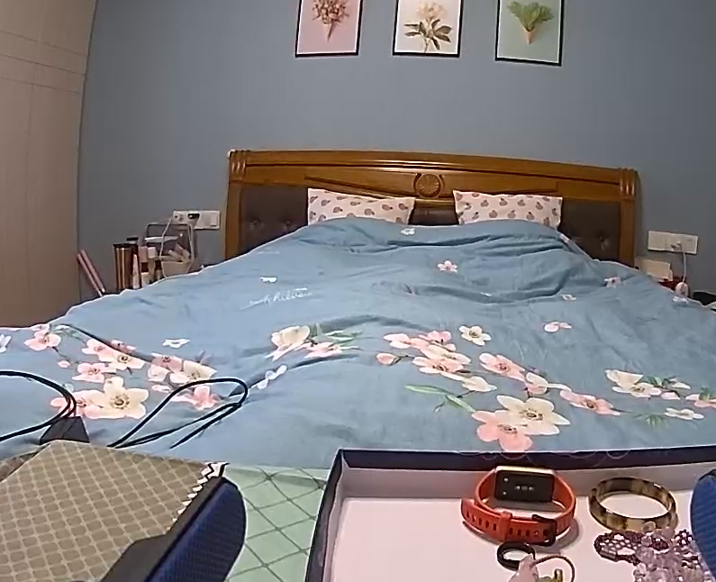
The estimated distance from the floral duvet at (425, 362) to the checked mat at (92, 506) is 0.5 metres.
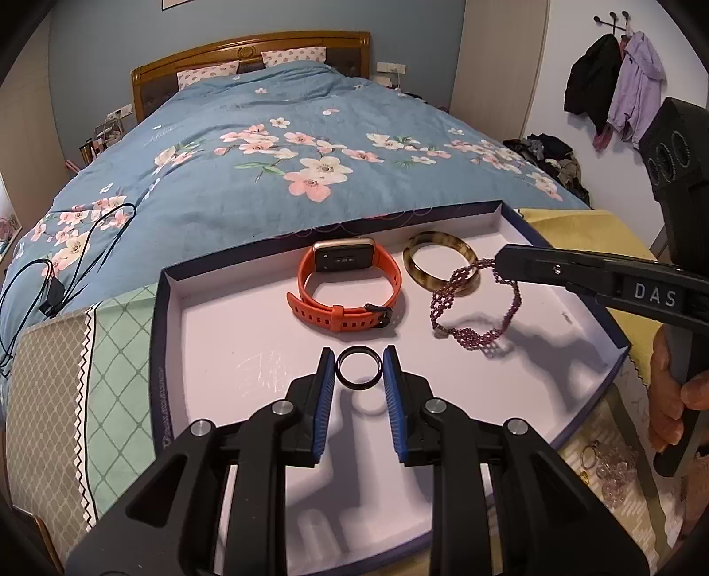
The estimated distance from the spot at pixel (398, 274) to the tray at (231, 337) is 0.1 metres.
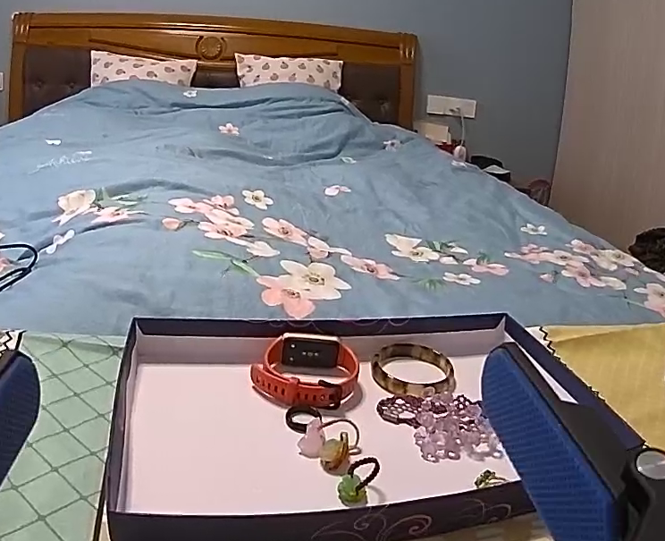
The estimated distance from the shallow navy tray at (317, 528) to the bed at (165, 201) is 0.7 metres.
